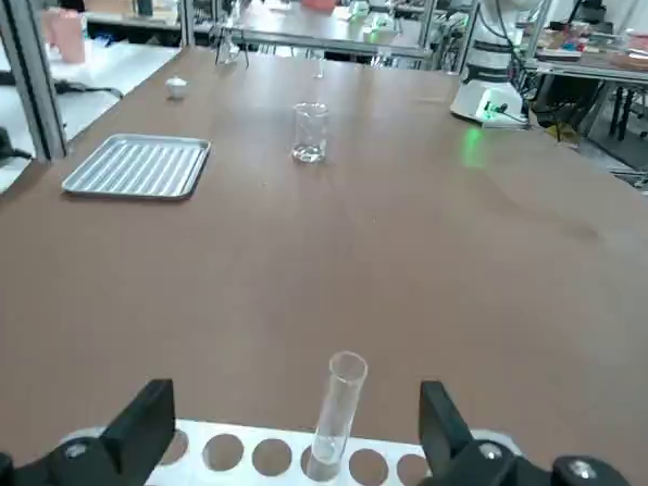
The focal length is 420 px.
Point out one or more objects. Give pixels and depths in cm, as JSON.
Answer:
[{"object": "test tube", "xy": [337, 413], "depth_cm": 20.8}]

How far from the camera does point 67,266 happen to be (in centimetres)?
51.0

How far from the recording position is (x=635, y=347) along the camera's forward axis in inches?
19.48

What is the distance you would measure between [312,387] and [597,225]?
0.64m

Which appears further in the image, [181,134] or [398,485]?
[181,134]

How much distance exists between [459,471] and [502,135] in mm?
1214

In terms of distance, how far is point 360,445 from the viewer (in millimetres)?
254

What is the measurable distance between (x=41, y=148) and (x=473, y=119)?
3.542 ft

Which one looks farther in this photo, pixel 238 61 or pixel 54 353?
pixel 238 61

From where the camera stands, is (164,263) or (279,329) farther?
(164,263)

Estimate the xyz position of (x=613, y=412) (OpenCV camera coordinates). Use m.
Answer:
(0.286, 0.168, 0.412)

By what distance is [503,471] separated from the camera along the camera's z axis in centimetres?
8.8

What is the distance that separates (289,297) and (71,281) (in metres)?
0.26

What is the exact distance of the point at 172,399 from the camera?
5.45 inches

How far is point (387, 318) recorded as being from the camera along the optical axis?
1.618 ft

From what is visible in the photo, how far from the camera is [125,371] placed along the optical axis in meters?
0.39

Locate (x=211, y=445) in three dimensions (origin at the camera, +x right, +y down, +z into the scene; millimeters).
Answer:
(-68, 121, 249)

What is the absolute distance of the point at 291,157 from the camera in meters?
0.87
